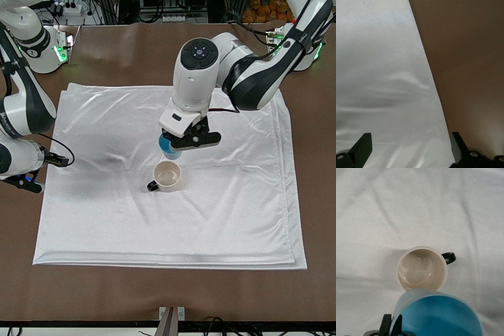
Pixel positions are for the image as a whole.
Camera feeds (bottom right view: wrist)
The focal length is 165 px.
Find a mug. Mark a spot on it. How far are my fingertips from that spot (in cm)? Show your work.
Where the fingertips would meet: pixel (392, 328), depth ≈ 16.4 cm
Mug: pixel (422, 269), depth ≈ 38.0 cm
Forward = object depth - fingertip depth = 38.0 - 16.4 = 21.6 cm
Right of the fingertips ≈ 5.5 cm
Down from the fingertips ≈ -5.5 cm
Total distance = sqrt(forward^2 + right^2 + down^2) = sqrt(21.6^2 + 5.5^2 + (-5.5)^2) = 23.0 cm
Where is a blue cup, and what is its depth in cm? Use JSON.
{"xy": [437, 324], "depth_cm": 19.5}
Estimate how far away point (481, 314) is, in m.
0.403
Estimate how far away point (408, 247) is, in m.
0.377
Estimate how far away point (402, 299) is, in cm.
17.5
